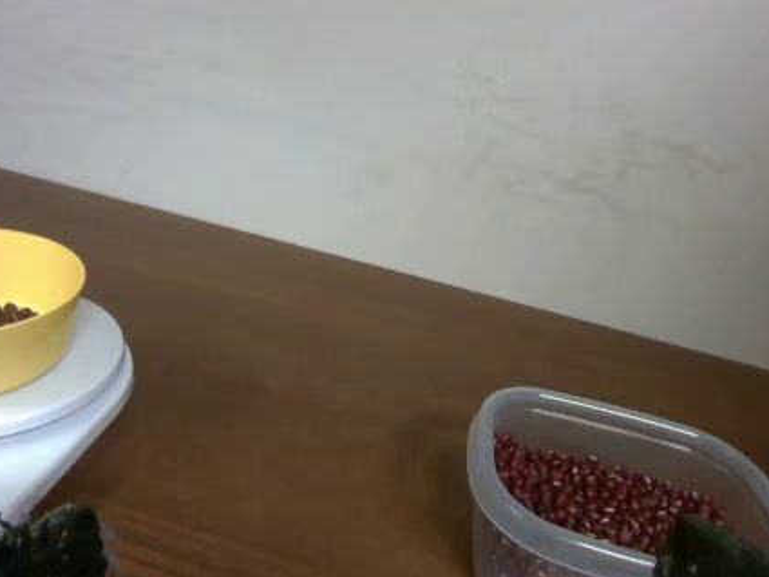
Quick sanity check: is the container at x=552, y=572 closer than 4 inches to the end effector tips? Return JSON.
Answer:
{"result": false}
